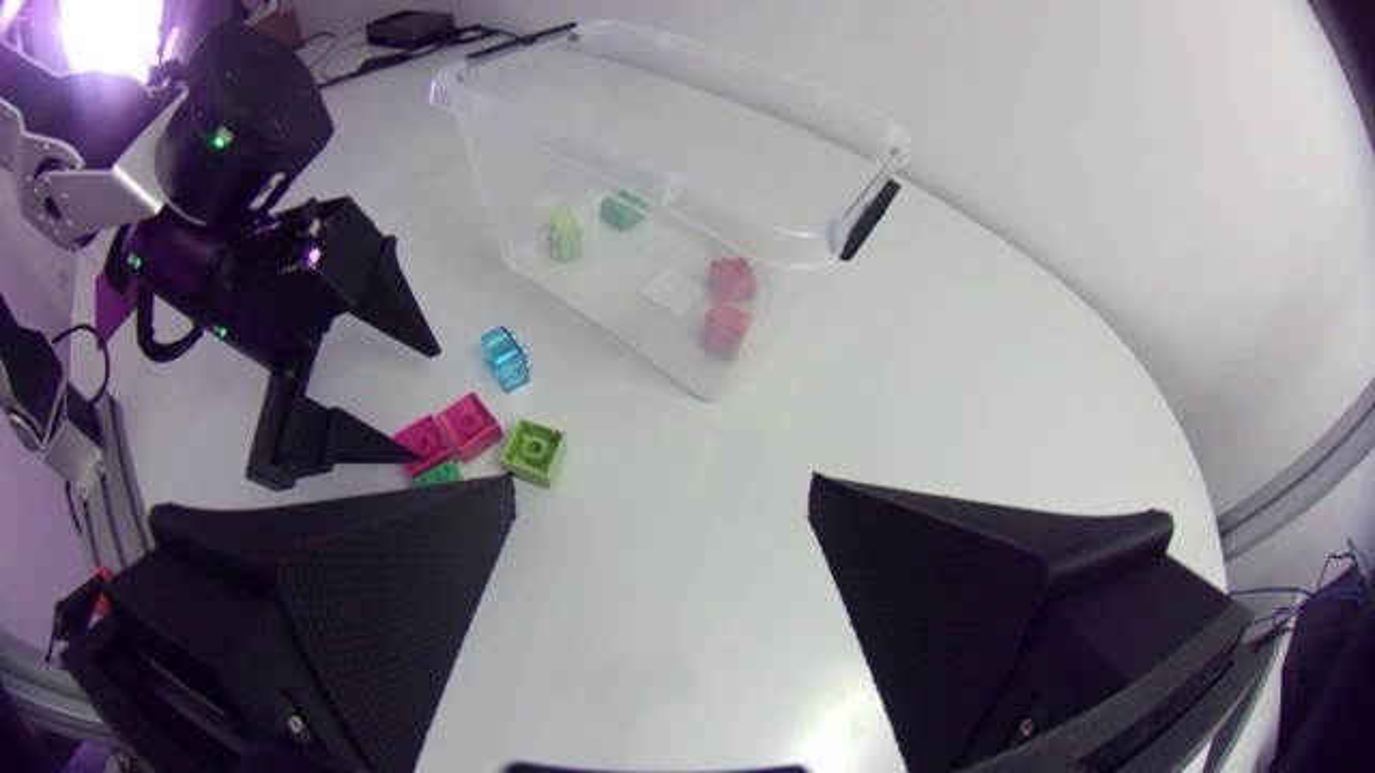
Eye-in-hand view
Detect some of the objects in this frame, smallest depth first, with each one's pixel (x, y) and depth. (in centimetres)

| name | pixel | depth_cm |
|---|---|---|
| clear plastic bin | [684, 196] | 19.9 |
| pink toy block | [733, 280] | 23.5 |
| teal green toy block | [624, 211] | 24.8 |
| pink toy block | [725, 325] | 26.9 |
| pink toy block | [424, 436] | 28.1 |
| teal green toy block | [533, 454] | 29.8 |
| pink toy block | [469, 426] | 30.1 |
| teal green toy block | [563, 235] | 30.7 |
| blue translucent toy block | [508, 359] | 31.4 |

